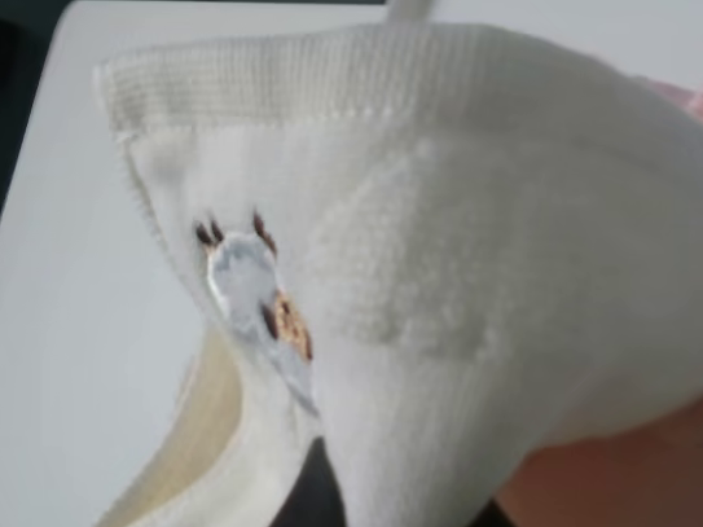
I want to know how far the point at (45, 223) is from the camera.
Somewhere near 54.7 centimetres.
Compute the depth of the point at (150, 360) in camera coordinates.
It's 41.1 centimetres away.
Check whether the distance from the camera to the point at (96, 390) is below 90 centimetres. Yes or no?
Yes
